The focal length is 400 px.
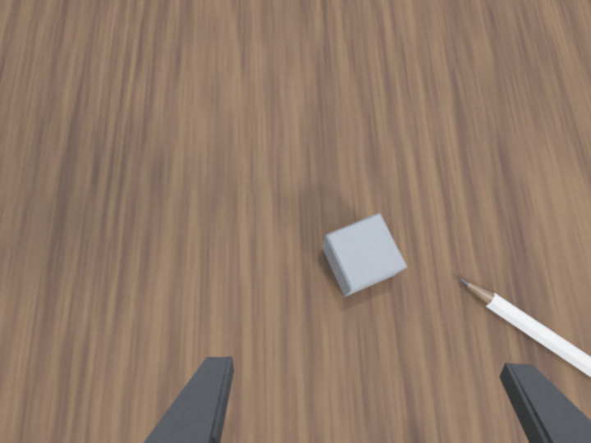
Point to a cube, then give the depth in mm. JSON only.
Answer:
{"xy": [362, 254], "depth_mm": 233}

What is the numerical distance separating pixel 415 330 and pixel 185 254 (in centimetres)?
16.1

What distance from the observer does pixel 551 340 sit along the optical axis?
244 mm

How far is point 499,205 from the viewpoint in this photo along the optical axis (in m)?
0.280

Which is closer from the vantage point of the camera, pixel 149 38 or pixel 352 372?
pixel 352 372

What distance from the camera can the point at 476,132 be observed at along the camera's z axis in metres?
0.296

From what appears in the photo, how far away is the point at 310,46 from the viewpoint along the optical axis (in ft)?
1.046

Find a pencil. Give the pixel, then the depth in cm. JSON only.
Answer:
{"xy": [533, 328], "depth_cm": 24.6}

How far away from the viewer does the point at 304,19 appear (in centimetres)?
32.6

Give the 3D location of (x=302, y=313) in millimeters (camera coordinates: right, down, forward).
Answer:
(5, 60, 259)

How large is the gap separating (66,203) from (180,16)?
0.578 feet

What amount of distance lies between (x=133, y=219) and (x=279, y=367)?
142 mm

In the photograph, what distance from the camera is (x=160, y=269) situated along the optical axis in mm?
268

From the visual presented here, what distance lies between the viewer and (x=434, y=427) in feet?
0.786

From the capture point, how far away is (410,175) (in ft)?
0.940

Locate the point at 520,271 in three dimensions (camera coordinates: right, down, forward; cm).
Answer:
(15.1, 3.3, 26.6)

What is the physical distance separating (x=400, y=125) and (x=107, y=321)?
9.74 inches

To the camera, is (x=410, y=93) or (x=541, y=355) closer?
(x=541, y=355)

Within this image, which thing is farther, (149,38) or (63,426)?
(149,38)
